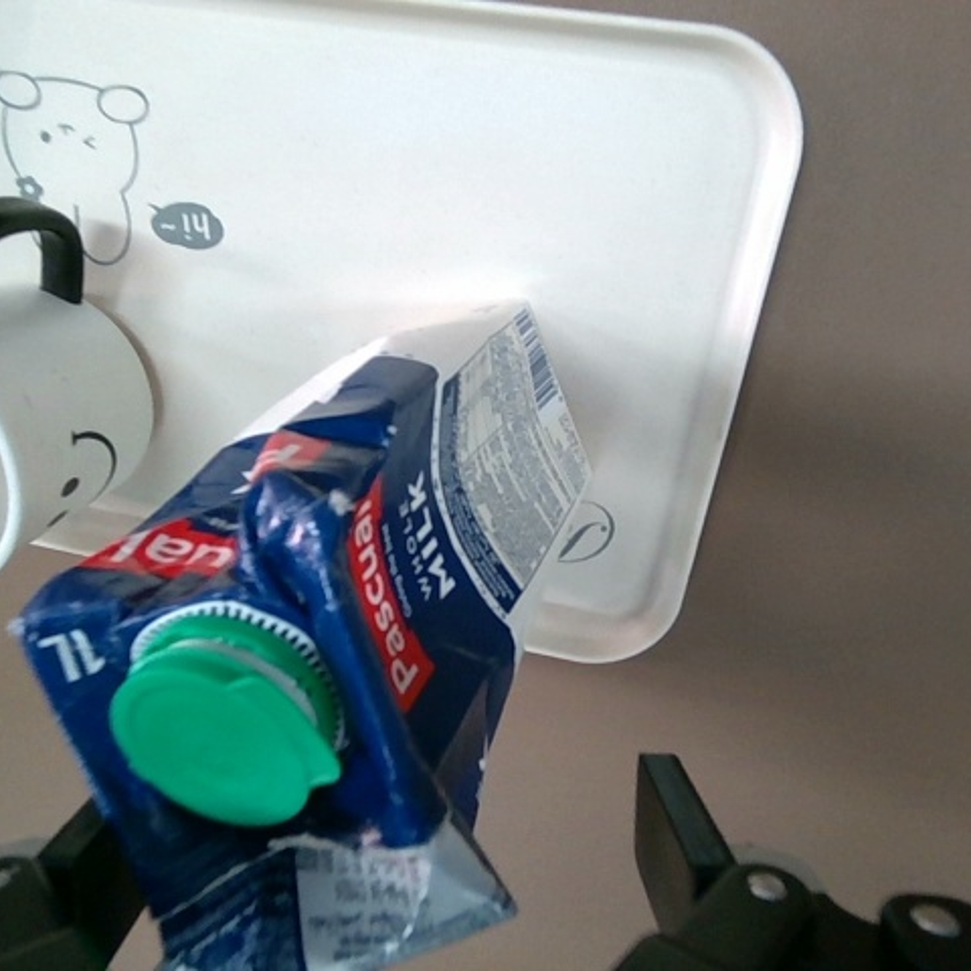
Measured in the wrist cam image, the milk carton at [320, 648]'s vertical distance from the end effector's aim line is 0.04 m up.
